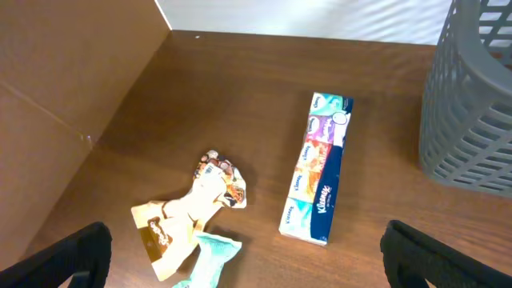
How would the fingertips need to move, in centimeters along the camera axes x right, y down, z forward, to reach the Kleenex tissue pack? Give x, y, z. 10.6, 0.4, 33.2
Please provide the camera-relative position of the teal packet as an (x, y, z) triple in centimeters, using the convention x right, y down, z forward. -7.1, 18.9, 42.2
